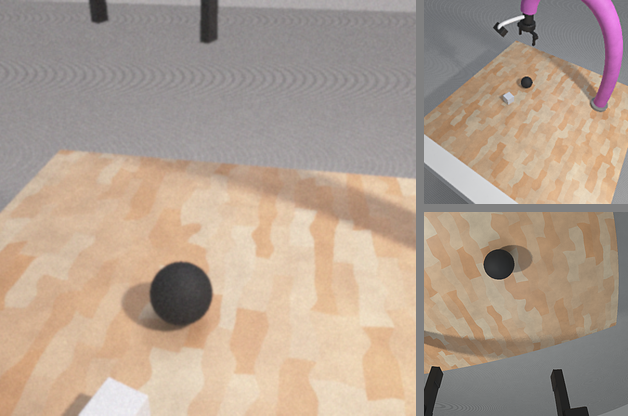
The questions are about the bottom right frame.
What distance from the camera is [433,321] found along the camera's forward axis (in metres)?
0.455

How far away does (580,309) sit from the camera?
481 millimetres

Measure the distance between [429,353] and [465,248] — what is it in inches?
16.99

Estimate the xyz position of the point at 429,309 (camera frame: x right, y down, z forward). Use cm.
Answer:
(-28.4, -1.2, 42.7)

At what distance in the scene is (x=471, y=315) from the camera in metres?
0.455

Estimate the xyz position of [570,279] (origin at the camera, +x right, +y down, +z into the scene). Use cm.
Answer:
(11.8, -9.0, 41.7)

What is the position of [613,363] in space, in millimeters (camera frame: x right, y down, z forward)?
(1130, 620, 1856)

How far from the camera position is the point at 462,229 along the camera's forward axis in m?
0.311

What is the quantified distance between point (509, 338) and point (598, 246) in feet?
1.239

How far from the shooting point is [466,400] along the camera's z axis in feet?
7.023

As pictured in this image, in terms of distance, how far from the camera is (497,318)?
470 mm

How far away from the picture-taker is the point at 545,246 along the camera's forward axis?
358mm

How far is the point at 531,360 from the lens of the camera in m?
1.603

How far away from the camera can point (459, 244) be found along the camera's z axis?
0.331 metres
